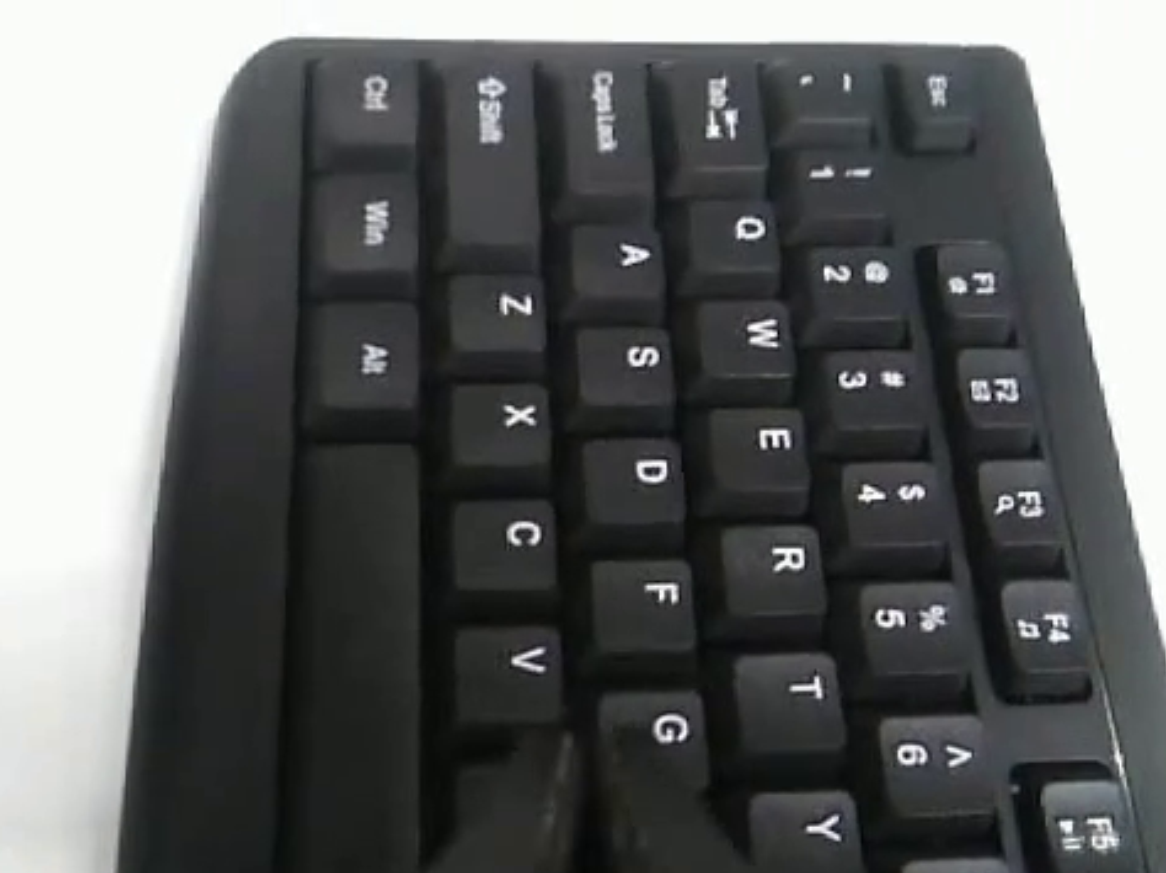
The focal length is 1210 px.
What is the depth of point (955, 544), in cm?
17.7
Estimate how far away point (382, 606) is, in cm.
16.5
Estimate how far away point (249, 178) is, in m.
0.195
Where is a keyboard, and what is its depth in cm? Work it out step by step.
Pixel: (635, 387)
Edges: (157, 529), (1151, 619)
Apparent size = sqrt((1151 - 157)^2 + (619 - 529)^2) = 998 px
Actual size ≈ 14.4 cm
Distance from the camera = focal length * actual size / apparent size = 1210 * 14.4 / 998 = 17.5 cm
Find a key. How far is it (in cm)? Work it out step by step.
Pixel: (362, 345)
Edges: (301, 372), (419, 372)
Apparent size = 419 - 301 = 118 px
Actual size ≈ 1.8 cm
Distance from the camera = focal length * actual size / apparent size = 1210 * 1.8 / 118 = 18.5 cm
